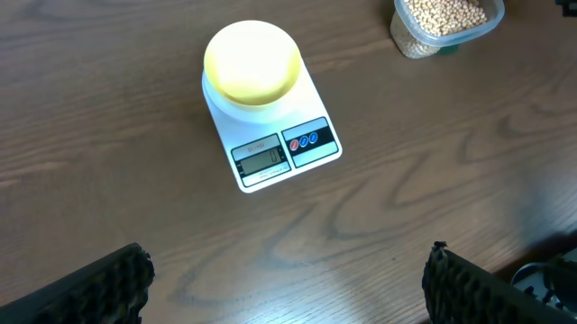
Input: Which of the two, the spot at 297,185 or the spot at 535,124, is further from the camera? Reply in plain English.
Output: That would be the spot at 535,124.
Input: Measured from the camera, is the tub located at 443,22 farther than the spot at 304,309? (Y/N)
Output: Y
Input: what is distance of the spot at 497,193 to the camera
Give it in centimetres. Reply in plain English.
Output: About 43 centimetres from the camera.
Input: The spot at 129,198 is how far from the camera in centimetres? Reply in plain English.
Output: 38 centimetres from the camera.
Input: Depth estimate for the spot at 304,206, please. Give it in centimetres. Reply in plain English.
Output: The camera is 40 centimetres from the spot at 304,206.
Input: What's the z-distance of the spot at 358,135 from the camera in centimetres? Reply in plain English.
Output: 44 centimetres from the camera.
